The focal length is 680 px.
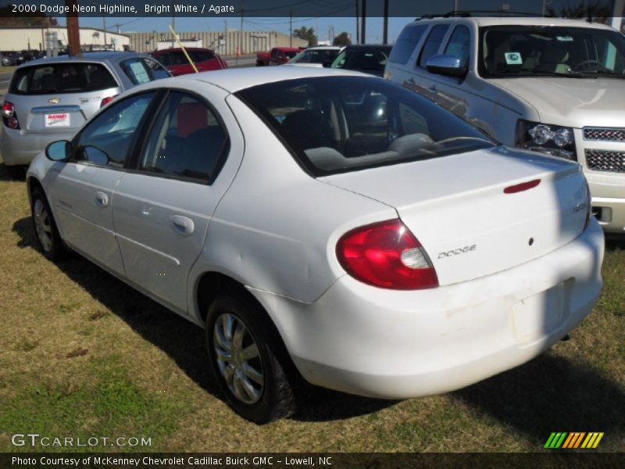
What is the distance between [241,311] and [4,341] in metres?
2.04

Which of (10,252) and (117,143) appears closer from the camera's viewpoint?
(117,143)

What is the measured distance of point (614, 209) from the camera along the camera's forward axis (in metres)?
4.88

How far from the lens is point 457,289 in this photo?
2602 mm

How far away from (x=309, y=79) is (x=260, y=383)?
64.8 inches

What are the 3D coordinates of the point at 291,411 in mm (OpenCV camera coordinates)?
(-93, 797, 3080)

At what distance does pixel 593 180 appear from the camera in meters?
4.88

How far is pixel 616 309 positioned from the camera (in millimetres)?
4324

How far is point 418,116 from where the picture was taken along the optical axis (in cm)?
372

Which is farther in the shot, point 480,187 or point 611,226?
point 611,226

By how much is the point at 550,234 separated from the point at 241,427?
5.45 ft

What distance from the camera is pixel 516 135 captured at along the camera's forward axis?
518cm

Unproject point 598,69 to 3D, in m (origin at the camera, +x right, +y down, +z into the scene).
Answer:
(2.65, -1.53, 6.34)

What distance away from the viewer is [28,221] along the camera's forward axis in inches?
280

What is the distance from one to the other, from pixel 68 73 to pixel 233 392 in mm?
6597

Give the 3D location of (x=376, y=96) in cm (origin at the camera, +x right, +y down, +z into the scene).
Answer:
(35, -76, 375)

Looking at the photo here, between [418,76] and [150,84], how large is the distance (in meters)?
4.19

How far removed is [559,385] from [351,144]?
161cm

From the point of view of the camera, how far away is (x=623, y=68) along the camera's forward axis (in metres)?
6.51

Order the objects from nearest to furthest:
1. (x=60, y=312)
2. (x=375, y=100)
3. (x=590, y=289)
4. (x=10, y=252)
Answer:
1. (x=590, y=289)
2. (x=375, y=100)
3. (x=60, y=312)
4. (x=10, y=252)

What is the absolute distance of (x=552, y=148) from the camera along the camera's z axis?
16.3ft

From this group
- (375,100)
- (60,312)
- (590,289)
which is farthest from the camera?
(60,312)

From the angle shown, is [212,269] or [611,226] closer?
[212,269]
